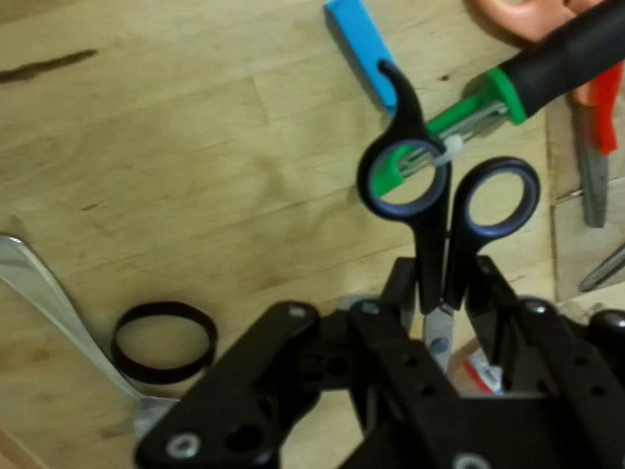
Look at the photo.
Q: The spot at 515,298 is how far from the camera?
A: 0.128 meters
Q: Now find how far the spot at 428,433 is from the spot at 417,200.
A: 0.090 meters
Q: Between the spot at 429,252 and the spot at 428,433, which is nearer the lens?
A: The spot at 428,433
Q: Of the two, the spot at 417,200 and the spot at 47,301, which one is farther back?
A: The spot at 47,301
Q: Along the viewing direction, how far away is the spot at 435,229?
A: 0.154 meters
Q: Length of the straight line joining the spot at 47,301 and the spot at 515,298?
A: 0.251 meters
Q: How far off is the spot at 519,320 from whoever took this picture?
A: 0.116 meters
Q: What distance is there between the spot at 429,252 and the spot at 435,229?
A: 0.009 meters
